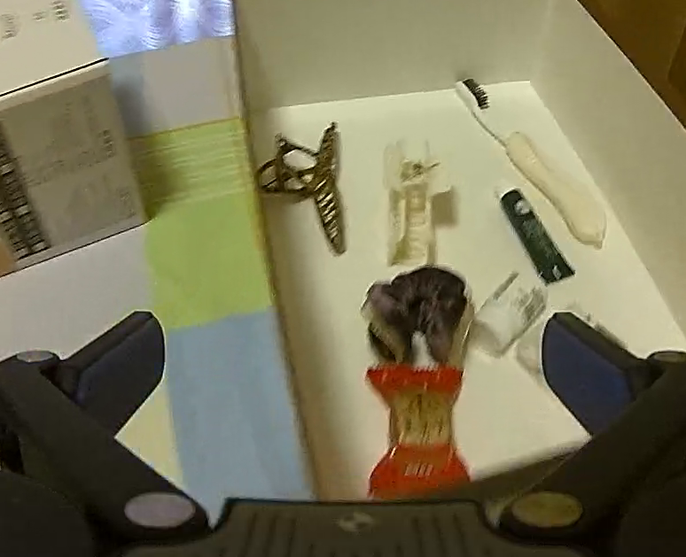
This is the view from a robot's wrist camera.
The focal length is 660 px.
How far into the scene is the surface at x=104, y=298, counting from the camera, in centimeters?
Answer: approx. 39.1 cm
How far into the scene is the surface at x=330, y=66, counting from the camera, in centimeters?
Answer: approx. 47.4 cm
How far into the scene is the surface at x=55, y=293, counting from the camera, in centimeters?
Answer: approx. 39.1 cm
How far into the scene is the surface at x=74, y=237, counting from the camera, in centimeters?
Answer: approx. 40.3 cm
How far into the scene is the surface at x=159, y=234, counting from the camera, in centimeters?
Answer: approx. 42.4 cm
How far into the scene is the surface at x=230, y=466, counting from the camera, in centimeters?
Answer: approx. 33.5 cm
